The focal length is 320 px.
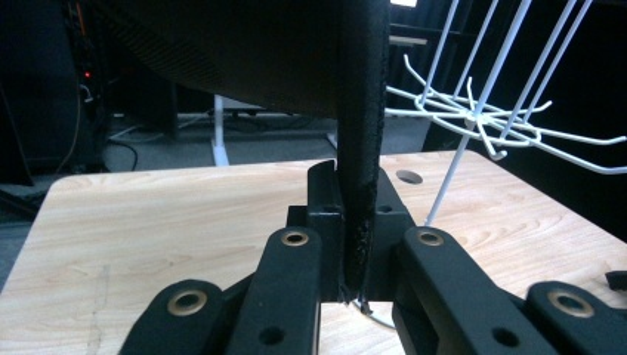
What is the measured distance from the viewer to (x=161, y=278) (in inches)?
12.88

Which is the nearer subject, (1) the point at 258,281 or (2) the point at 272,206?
(1) the point at 258,281

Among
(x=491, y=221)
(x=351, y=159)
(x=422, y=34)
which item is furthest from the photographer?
(x=422, y=34)

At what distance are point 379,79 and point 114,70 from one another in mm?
2101

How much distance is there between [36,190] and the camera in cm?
126.7

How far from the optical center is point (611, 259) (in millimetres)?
466

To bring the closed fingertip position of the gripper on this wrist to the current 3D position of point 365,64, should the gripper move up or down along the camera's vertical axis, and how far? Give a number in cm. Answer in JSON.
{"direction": "up", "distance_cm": 3.1}

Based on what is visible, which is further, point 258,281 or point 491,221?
point 491,221

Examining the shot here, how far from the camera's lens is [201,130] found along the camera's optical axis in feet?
6.656

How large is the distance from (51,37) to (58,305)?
1.269 m

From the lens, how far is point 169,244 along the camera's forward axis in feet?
1.209

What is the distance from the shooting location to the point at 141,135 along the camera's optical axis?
73.41 inches

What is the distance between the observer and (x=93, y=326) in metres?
0.276

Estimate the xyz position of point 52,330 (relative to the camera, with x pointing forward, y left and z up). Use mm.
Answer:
(269, 220, -129)

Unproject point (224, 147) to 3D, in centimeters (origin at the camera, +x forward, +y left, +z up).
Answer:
(188.3, 52.5, 18.0)

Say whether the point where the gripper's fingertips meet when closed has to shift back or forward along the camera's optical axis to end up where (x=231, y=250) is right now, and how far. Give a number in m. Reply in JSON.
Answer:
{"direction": "forward", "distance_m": 0.261}

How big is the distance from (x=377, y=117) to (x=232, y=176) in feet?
1.507

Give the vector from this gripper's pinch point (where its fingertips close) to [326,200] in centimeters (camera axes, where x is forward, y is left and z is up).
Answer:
(-2.9, 0.6, 0.2)

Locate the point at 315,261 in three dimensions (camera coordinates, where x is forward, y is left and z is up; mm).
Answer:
(66, 0, -17)

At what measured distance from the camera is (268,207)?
45.5cm

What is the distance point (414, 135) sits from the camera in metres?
2.402

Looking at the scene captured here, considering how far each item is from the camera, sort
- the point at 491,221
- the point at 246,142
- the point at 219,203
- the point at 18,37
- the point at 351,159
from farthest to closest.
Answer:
1. the point at 246,142
2. the point at 18,37
3. the point at 491,221
4. the point at 219,203
5. the point at 351,159

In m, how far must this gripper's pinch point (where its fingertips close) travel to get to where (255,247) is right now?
0.292

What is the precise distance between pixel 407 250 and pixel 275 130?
2172 millimetres

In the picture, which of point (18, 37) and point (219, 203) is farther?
point (18, 37)

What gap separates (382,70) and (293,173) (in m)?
0.481

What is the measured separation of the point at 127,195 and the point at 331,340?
0.326 meters
